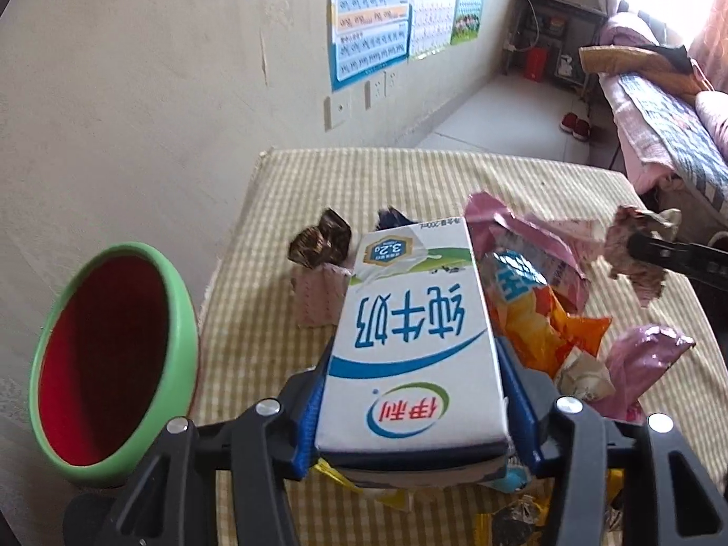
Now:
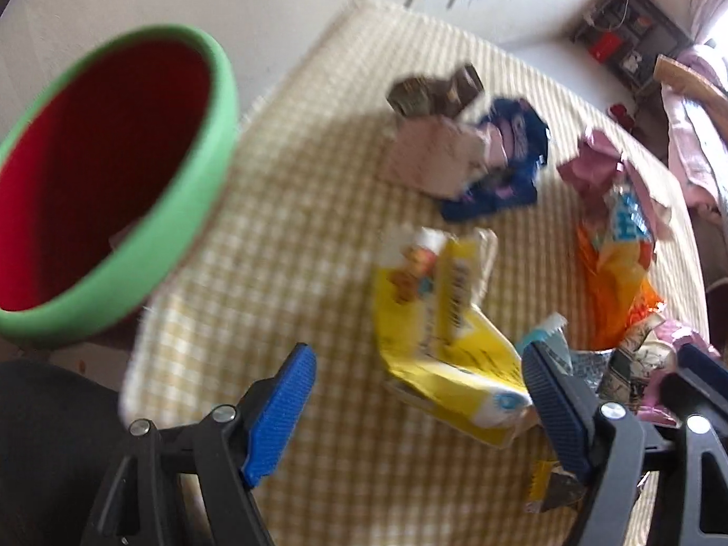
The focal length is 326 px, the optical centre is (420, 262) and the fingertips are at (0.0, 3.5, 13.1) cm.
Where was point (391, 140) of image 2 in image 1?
[295, 297]
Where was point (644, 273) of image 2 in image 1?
[545, 319]
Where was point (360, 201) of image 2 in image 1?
[290, 349]
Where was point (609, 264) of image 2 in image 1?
[510, 324]
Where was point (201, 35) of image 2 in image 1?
[146, 249]
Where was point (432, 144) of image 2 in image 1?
[326, 288]
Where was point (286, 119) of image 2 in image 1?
[227, 300]
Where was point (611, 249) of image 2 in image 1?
[505, 310]
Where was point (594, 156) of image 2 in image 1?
[473, 227]
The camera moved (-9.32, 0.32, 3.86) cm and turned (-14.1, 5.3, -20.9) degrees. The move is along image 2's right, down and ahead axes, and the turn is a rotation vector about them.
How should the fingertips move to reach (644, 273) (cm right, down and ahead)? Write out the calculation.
In image 1: (545, 319)
Lens distortion: too large to triangulate
Estimated depth: about 17.8 cm
Right of the camera: about 14.8 cm
Down from the camera: about 0.8 cm
From the fingertips = (right, down, depth) - fingertips = (14.8, 0.8, 17.8) - (0.0, 3.5, 13.1) = (14.8, -2.7, 4.7) cm
Between the fingers? no
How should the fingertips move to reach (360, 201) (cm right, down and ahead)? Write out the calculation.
In image 1: (290, 349)
Lens distortion: too large to triangulate
Estimated depth: about 18.5 cm
Right of the camera = (x - centre x) * depth / focal length = (360 - 420) * 18.5 / 326 = -3.4 cm
Down from the camera = (y - centre y) * depth / focal length = (201 - 262) * 18.5 / 326 = -3.5 cm
From the fingertips = (right, down, depth) - fingertips = (-3.4, -3.5, 18.5) - (0.0, 3.5, 13.1) = (-3.4, -7.0, 5.4) cm
Between the fingers? no
